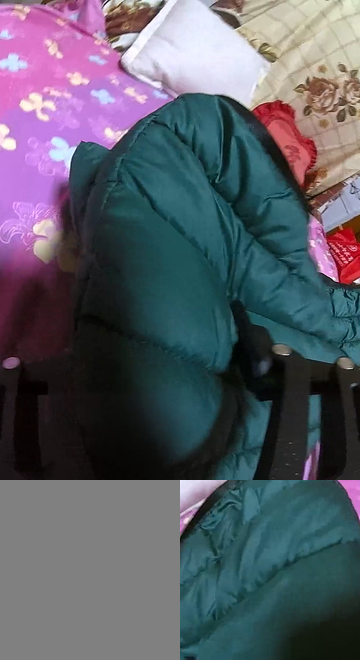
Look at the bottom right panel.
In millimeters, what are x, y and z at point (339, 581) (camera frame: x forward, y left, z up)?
(78, -27, -4)

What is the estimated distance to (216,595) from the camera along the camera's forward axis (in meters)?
0.105

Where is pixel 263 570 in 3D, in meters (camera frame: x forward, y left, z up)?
(0.096, 0.003, 0.000)

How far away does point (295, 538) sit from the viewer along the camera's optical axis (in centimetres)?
9.3

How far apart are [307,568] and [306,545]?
0.012 meters

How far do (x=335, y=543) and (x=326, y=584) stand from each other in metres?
0.021

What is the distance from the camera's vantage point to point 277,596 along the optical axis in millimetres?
83

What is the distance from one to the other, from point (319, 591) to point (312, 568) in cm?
1.1

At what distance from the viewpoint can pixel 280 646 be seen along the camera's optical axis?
71 mm

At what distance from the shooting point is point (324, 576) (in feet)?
0.262

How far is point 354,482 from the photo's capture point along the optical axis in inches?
11.62

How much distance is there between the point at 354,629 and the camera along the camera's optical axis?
6.9 cm

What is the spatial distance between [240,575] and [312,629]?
0.046 meters

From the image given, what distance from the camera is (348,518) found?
3.72 inches

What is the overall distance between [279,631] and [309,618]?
12mm

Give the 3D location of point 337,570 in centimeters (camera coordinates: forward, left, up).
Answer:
(8.0, -2.7, 0.1)

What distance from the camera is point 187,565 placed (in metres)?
0.128
